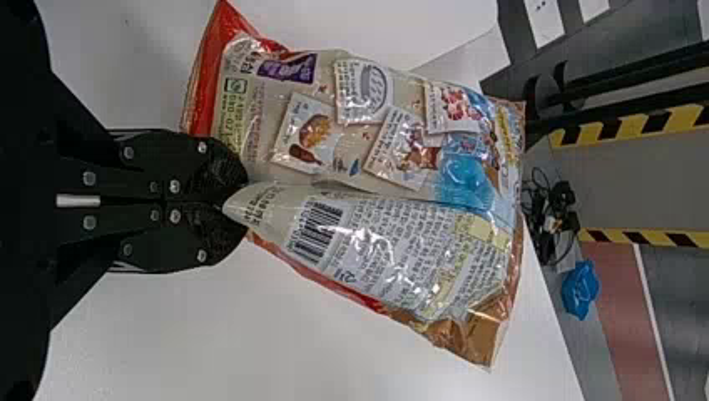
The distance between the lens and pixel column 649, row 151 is 1757 mm.
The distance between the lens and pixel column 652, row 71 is 1627 mm.
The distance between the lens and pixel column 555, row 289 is 2058 mm.
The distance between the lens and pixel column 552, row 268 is 1989 mm.
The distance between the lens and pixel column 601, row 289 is 2509 mm.
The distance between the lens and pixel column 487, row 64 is 1749 mm.
